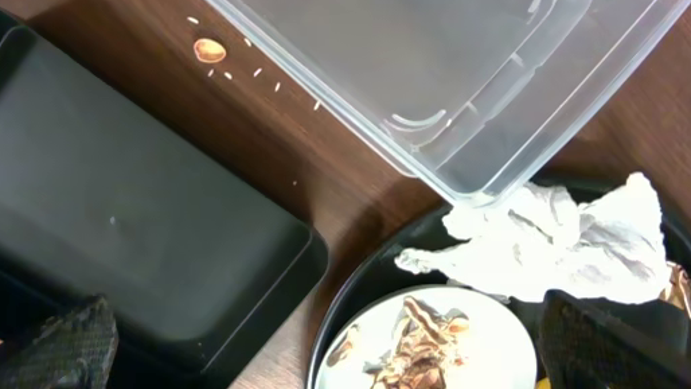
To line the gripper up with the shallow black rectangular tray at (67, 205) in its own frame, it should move 19.0 centimeters to the left and 9.4 centimeters down.
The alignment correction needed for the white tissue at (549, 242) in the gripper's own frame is 15.9 centimeters to the right and 12.1 centimeters down.
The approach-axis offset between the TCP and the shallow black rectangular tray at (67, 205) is 19.5 centimeters.
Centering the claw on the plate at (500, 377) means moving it 14.4 centimeters to the right and 25.5 centimeters down.
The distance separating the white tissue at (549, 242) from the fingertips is 27.5 centimeters.
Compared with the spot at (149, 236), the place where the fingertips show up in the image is lower.
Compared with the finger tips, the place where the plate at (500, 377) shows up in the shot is lower.
